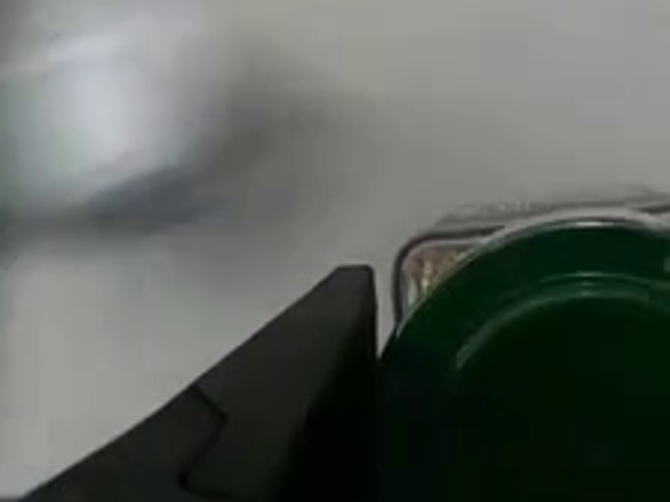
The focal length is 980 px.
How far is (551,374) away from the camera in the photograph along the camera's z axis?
0.280ft

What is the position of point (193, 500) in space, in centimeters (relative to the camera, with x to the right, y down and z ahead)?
(-0.8, 1.5, 6.4)

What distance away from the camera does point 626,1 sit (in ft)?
1.06

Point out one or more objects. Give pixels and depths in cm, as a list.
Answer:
- green-lidded jar [593,437]: 8.5 cm

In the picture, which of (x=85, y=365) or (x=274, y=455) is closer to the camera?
(x=274, y=455)

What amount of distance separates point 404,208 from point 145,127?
0.11 metres

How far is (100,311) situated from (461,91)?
0.533 ft

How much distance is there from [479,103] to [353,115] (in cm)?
4.8

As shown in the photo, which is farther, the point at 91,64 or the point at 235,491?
the point at 91,64

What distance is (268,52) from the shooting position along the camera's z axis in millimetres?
372

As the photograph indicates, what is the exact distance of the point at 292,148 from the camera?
0.37 meters

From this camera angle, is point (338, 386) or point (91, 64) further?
point (91, 64)

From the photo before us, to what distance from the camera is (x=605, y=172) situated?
1.064 ft

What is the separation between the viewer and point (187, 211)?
1.253 feet

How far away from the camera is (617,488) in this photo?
8.5 cm

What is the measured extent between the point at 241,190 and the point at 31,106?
0.10m

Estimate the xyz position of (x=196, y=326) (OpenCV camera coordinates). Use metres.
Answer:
(-0.049, 0.027, 0.379)

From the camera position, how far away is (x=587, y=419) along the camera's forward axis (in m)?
0.09
